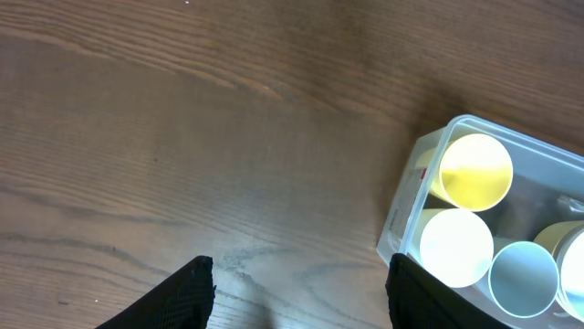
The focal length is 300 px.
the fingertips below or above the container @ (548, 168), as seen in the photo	below
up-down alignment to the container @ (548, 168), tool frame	7.8 cm down
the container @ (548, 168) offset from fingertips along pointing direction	22.8 cm
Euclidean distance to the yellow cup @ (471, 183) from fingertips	30.0 cm
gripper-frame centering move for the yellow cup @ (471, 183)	19.5 cm right / 8.8 cm down
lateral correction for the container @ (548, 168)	right
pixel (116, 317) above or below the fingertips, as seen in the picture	below
